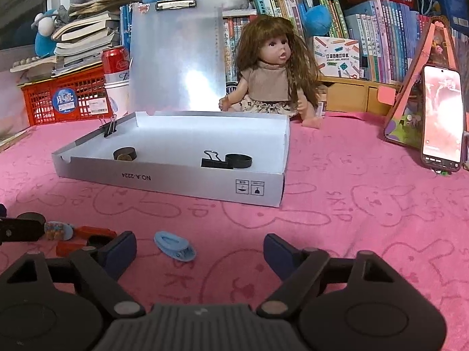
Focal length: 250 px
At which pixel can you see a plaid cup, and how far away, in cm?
I don't see any plaid cup in this image.
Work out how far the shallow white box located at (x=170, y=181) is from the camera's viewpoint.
Around 25.6 centimeters.
